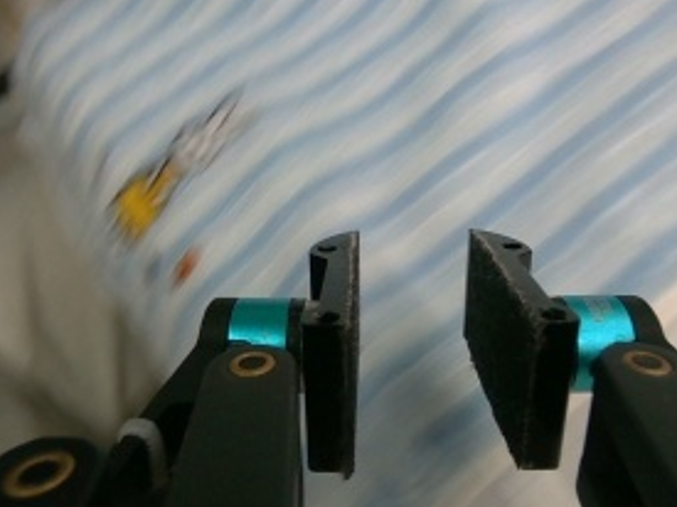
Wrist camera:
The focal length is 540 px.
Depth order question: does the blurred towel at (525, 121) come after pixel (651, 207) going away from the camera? yep
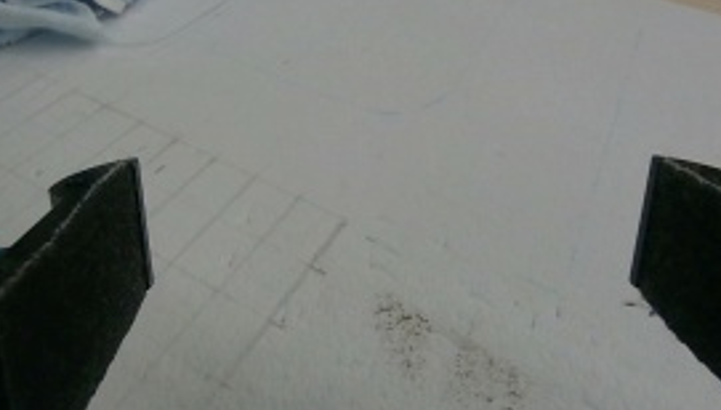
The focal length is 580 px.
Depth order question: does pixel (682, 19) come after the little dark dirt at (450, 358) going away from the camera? yep
